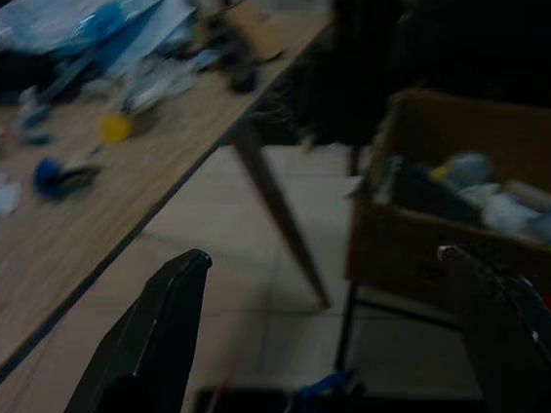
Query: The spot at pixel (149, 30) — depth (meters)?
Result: The depth is 0.501 meters.
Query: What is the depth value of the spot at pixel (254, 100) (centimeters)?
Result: Its depth is about 40.6 centimeters.
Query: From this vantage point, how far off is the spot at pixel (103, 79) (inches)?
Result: Approximately 18.2 inches.
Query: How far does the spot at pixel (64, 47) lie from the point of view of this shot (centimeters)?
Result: About 44.3 centimeters from the camera.
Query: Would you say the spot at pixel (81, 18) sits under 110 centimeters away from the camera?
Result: yes
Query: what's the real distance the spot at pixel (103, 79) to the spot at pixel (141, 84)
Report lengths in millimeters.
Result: Close to 69 millimeters.
